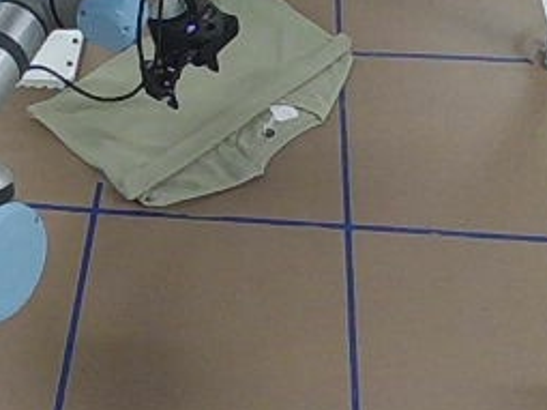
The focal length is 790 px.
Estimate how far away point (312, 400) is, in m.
1.071
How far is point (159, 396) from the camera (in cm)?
107.2
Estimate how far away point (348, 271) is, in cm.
119.0
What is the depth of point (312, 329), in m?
1.131
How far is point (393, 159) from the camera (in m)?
1.317
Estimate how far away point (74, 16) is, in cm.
95.1
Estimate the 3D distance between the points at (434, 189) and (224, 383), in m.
0.484
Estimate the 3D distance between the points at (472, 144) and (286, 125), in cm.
31.6
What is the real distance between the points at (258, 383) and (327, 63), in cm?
64.3
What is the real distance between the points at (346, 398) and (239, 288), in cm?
22.3
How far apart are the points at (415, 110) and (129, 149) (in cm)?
50.2
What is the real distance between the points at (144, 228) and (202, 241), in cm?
9.3
